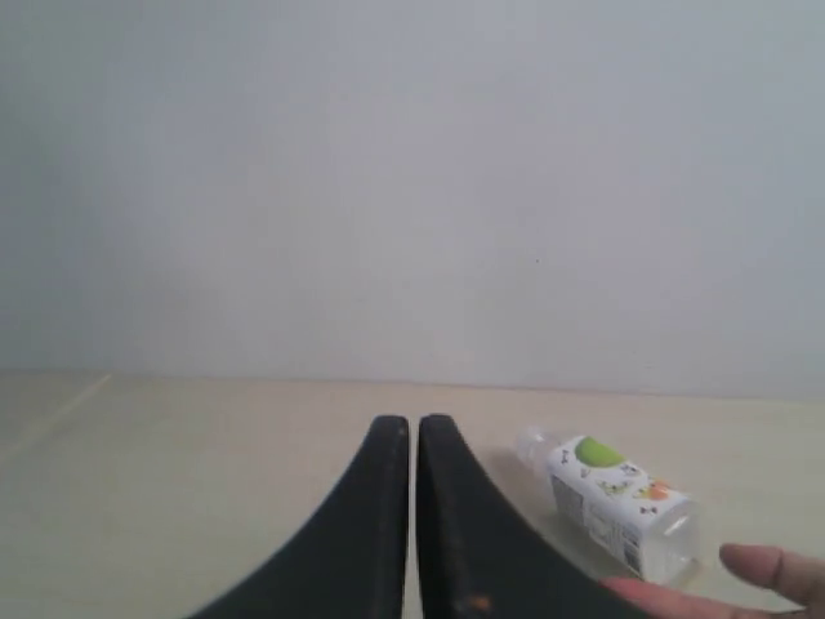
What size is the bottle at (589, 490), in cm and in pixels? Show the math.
True size: about 18.6 cm
Edge pixels: (517, 445), (697, 557)
Apparent size = sqrt((697 - 517)^2 + (557 - 445)^2) = 212 px
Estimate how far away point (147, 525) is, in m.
0.694
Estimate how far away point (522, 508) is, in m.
0.597
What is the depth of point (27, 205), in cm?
92.3
